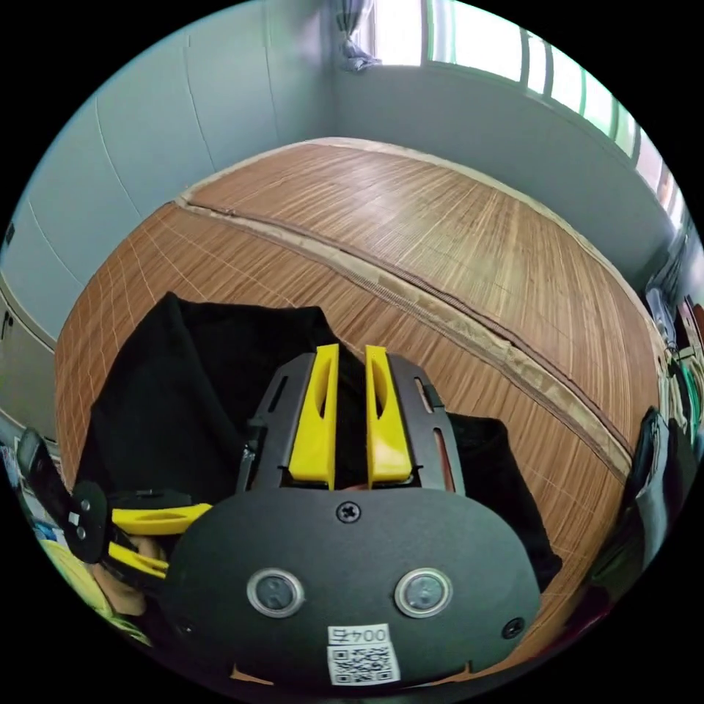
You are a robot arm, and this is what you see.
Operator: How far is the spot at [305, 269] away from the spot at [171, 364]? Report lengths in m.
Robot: 0.229 metres.
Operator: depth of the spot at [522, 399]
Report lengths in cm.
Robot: 19.1 centimetres.
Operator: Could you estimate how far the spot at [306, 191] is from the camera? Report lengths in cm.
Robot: 40.4 centimetres.
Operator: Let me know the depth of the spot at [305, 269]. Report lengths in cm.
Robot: 27.8 centimetres.
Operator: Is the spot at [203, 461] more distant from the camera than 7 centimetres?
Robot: Yes.
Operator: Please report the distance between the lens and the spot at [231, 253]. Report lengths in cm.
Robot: 31.1 centimetres.
